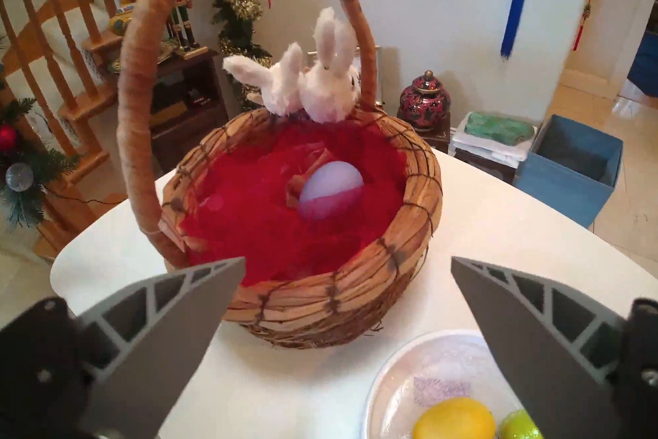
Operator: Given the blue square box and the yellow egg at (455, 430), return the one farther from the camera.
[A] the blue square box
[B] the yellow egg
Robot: A
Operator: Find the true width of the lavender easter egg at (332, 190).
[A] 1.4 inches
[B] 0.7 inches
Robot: A
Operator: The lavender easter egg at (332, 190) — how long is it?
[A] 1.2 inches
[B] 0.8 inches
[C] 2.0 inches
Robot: C
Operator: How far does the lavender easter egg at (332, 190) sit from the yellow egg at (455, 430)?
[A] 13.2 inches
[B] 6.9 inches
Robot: B
